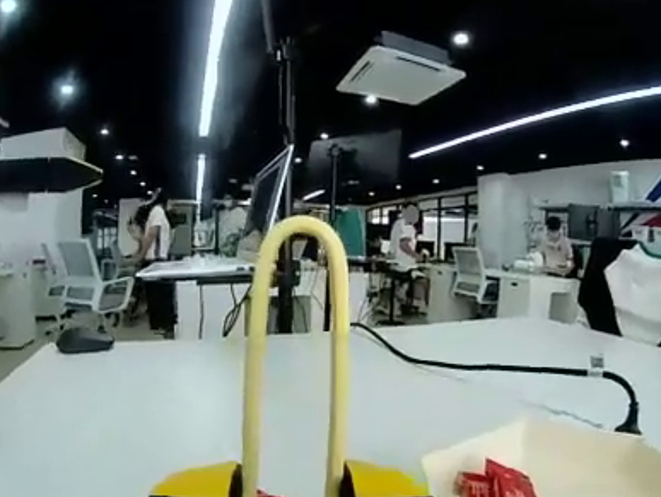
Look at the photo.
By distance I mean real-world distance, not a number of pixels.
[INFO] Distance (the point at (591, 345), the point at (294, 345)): 60.4 cm
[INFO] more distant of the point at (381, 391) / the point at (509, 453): The point at (381, 391)
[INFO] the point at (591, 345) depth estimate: 57.6 cm
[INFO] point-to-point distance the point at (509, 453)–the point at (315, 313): 195.5 cm
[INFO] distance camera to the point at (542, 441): 21.0 cm
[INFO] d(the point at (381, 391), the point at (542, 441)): 20.0 cm
